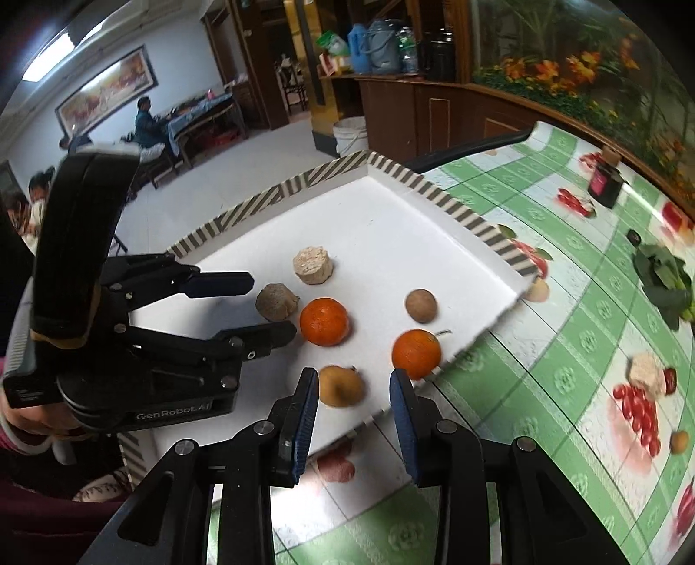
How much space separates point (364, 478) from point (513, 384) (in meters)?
0.117

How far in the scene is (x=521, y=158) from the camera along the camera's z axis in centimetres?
32.8

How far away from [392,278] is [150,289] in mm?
177

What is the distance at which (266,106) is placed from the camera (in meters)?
2.613

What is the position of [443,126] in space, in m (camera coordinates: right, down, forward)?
(0.492, -0.950, 1.096)

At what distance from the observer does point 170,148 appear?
2.440m

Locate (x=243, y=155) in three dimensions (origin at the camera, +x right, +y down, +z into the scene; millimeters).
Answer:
(-1164, -1696, 2449)

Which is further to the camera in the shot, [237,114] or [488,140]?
[237,114]

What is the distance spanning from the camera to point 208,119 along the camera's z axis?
93.69 inches

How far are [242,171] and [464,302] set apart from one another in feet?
8.644

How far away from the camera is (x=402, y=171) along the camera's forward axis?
0.240 metres

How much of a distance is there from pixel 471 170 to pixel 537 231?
0.137m

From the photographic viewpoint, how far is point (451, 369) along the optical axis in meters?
0.170

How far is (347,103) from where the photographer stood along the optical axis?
5.023ft

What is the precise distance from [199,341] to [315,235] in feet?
0.536

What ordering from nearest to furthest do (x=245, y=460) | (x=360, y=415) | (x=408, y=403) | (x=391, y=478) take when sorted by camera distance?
(x=245, y=460), (x=408, y=403), (x=391, y=478), (x=360, y=415)

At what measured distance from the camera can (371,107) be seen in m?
1.237

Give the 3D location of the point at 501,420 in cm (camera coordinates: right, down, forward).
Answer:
(9.9, 7.3, 14.4)

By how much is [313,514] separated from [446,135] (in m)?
1.549

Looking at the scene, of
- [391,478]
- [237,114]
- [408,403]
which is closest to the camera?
[408,403]

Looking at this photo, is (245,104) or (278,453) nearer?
(278,453)

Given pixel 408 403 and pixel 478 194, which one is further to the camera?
pixel 478 194

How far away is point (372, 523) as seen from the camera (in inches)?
4.75
